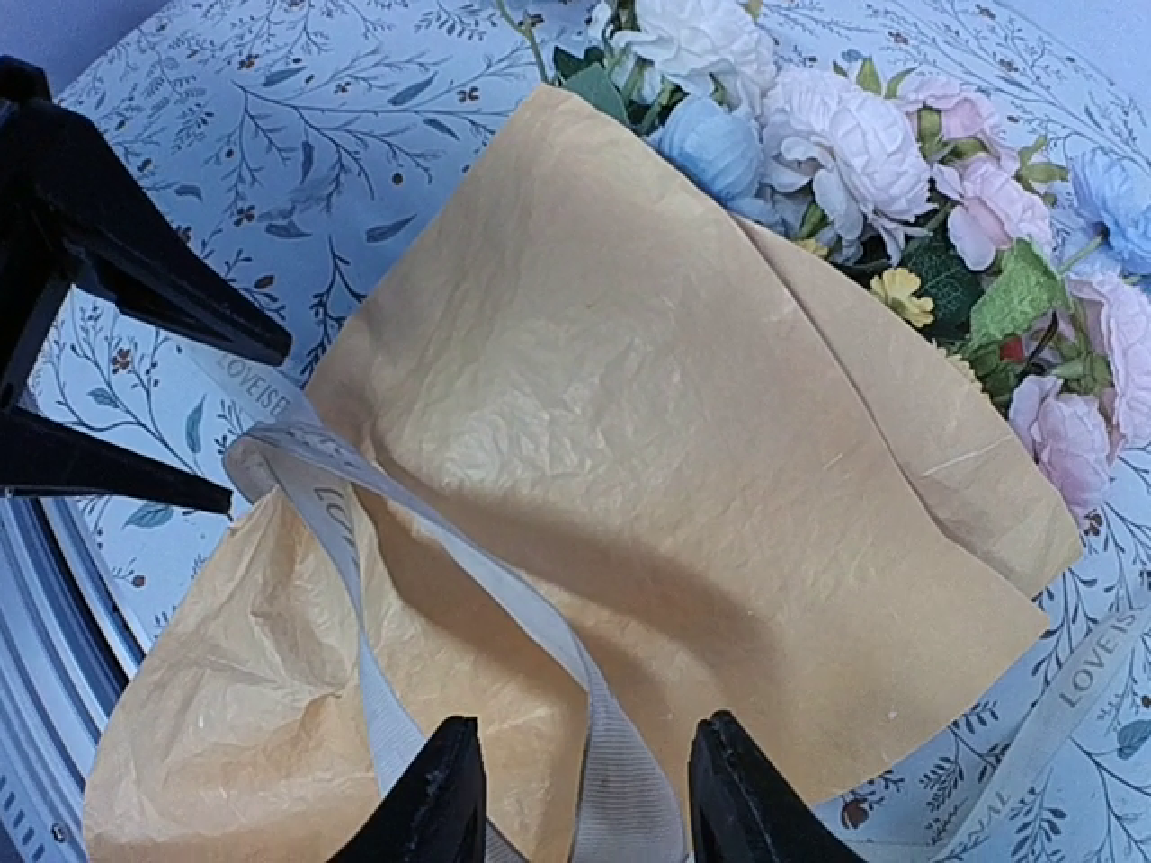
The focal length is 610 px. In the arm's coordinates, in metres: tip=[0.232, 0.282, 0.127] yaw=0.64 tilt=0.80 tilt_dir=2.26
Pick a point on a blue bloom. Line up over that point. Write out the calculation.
Blue bloom: pixel (709, 142)
Where the gripper would land: (598, 704)
Error right in the picture: about 0.041 m
Error up in the picture: about 0.166 m
Picture right, in the arm's axes = (cos(yaw), sin(yaw)) = (cos(0.64), sin(0.64)) = (0.802, 0.597)
Picture up, in the arm's axes = (-sin(yaw), cos(yaw)) = (-0.597, 0.802)
Move = error right * picture right + error up * picture up = 0.041 * (0.802, 0.597) + 0.166 * (-0.597, 0.802) = (-0.066, 0.158) m
New position = tip + move = (0.232, 0.282) + (-0.066, 0.158) = (0.166, 0.440) m
Distance to move = sqrt((-0.066)^2 + 0.158^2) = 0.171 m
Already lined up (within 0.02 m)? 0.171 >= 0.02, so no
